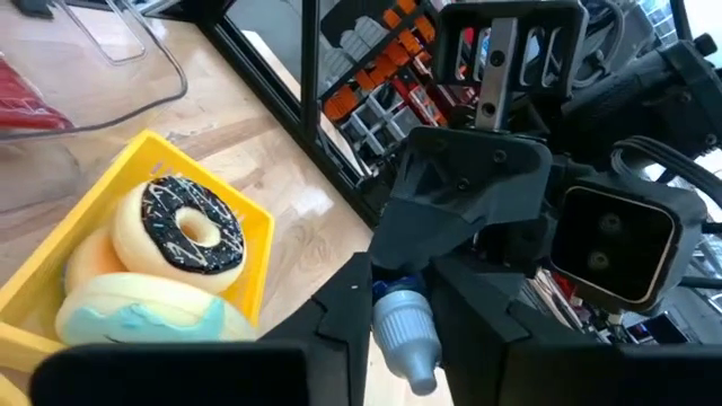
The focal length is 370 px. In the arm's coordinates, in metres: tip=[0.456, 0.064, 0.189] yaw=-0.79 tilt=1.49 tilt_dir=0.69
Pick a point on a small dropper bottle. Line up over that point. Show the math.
Small dropper bottle: at (403, 331)
Where the gripper would land: (397, 266)
Offset right in the image ≈ 0.001 m
Offset up in the image ≈ -0.023 m
Image right, in the arm's axes = (cos(yaw), sin(yaw)) = (cos(-0.79), sin(-0.79)) = (0.704, -0.710)
Image up, in the arm's axes = (-sin(yaw), cos(yaw)) = (0.710, 0.704)
Move = offset right × image right + offset up × image up = 0.001 × (0.704, -0.710) + (-0.023) × (0.710, 0.704) = (-0.016, -0.017) m
Goal = tip + move = (0.456, 0.064) + (-0.016, -0.017) = (0.440, 0.047) m
Distance to move = √((-0.016)² + (-0.017)²) = 0.023 m
Lined up before moving (within 0.02 m)? 0.023 ≥ 0.02, so no
